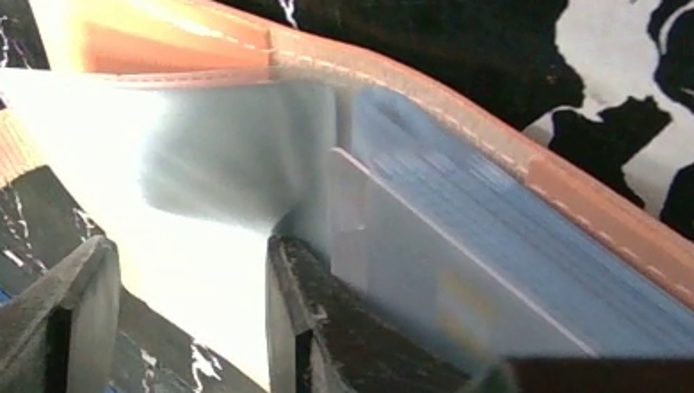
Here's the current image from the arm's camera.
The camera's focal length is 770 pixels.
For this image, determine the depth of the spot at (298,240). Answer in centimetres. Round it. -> 14 centimeters
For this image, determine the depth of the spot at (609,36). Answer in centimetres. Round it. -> 9 centimeters
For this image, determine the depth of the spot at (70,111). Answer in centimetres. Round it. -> 14 centimeters
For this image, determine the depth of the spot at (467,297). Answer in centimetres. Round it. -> 10 centimeters
